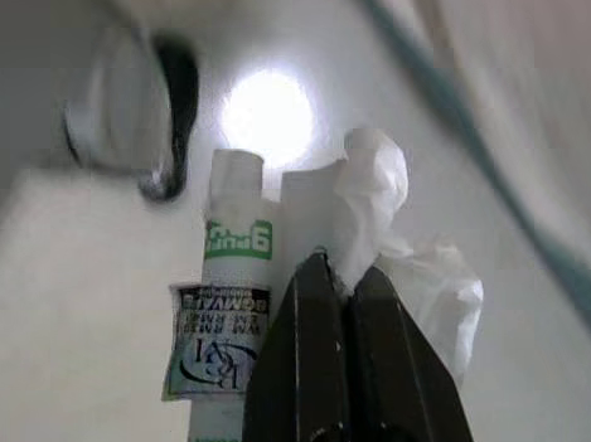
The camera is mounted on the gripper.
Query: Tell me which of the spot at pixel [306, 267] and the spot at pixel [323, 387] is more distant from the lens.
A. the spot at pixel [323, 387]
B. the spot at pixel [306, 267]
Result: B
